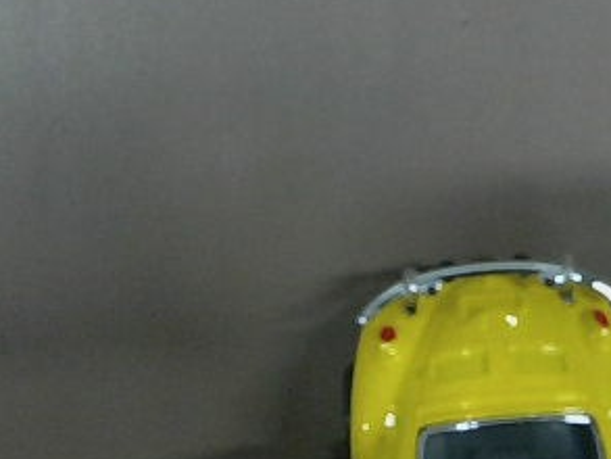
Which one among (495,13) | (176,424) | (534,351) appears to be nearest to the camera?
(534,351)

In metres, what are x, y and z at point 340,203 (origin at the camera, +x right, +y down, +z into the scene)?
(0.006, -0.004, 0.166)

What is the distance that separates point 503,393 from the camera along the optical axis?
0.133 meters

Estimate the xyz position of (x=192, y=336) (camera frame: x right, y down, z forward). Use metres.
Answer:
(-0.019, 0.019, 0.173)

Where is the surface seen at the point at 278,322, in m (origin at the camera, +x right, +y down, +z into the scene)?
(-0.005, 0.016, 0.171)

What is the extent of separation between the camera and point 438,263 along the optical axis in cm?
16.1

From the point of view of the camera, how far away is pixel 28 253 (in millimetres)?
173

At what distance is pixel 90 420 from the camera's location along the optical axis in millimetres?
178

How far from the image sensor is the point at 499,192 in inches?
6.41

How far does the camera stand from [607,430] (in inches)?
5.22

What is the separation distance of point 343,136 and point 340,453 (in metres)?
0.057

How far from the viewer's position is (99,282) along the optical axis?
0.567ft

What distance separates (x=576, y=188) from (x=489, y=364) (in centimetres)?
4.2

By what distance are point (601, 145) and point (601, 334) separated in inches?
1.45

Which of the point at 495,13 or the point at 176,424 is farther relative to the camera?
the point at 176,424

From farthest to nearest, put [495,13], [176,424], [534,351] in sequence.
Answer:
[176,424]
[495,13]
[534,351]

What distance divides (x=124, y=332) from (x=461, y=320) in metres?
0.063

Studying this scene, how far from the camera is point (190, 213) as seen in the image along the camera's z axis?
16.9 cm

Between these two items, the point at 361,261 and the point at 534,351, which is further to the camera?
the point at 361,261

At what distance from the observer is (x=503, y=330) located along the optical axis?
139mm

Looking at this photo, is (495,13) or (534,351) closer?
(534,351)

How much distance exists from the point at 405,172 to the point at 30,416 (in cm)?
7.9

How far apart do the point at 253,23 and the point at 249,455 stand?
0.076 m
